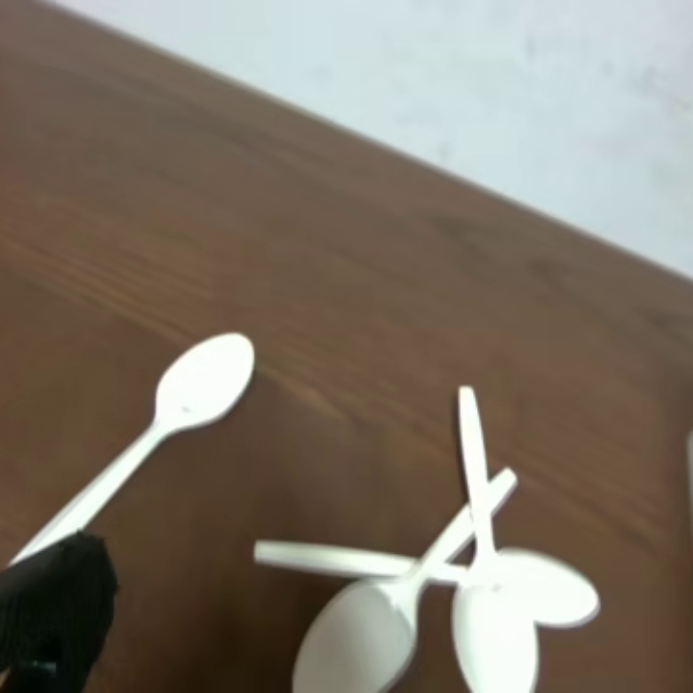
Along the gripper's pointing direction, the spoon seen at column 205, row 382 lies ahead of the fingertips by 20.2 cm.
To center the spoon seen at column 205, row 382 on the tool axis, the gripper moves 9.7 cm to the left and 8.1 cm down.
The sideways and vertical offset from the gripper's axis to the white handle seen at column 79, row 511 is 13.2 cm to the left and 10.2 cm down.
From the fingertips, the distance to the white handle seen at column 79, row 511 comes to 21.1 cm.
